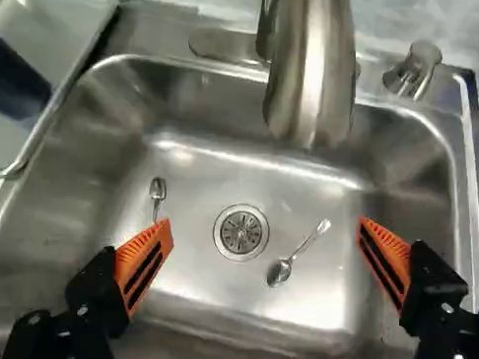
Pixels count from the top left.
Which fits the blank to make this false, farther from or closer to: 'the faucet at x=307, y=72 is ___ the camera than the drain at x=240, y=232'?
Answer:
Farther from.
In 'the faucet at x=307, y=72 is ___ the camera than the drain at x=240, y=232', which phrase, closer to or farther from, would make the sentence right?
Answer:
Closer to.
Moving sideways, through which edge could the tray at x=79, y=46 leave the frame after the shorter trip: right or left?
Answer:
Left.
